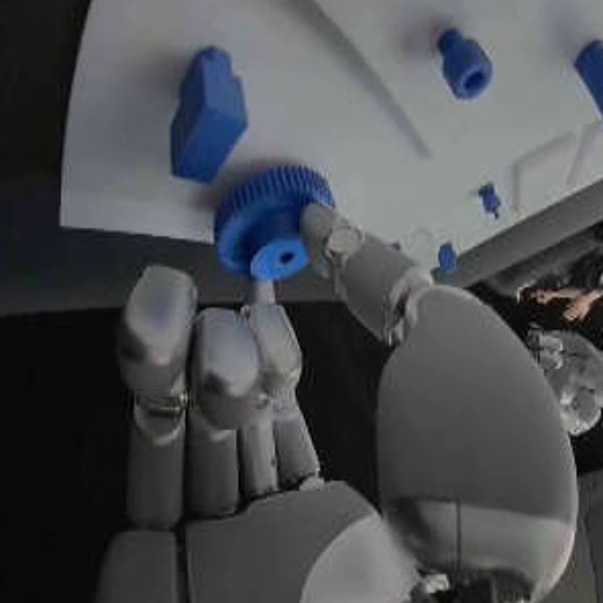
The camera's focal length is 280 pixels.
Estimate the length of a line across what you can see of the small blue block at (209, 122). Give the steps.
True size: about 3.1 cm
Opposite edges: (195, 180), (226, 53)
Size in the image = sqrt((226 - 195)^2 + (180 - 53)^2) = 131 px
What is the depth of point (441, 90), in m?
0.092
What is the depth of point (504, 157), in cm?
14.9
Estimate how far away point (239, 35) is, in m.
0.058
